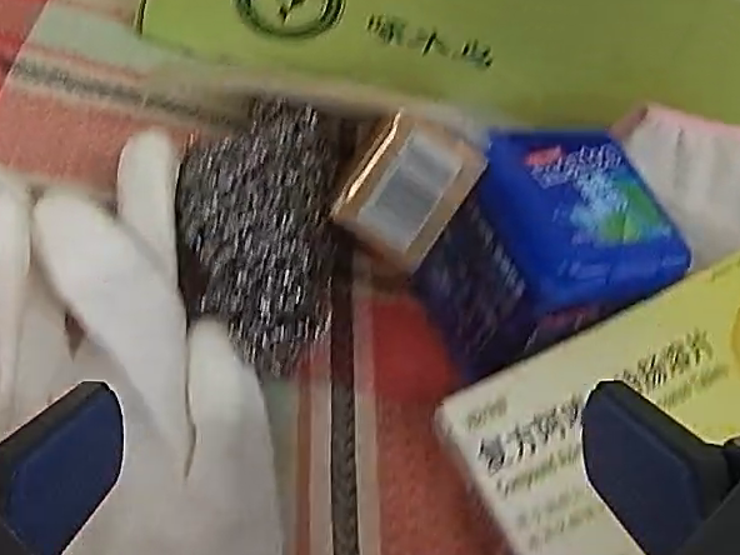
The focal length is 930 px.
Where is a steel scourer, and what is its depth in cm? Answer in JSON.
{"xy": [260, 244], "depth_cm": 22.7}
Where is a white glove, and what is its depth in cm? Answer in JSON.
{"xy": [128, 323], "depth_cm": 21.3}
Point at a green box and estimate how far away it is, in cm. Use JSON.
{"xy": [490, 1], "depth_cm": 30.1}
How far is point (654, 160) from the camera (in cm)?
30.7
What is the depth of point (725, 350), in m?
0.231
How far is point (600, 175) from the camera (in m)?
0.255
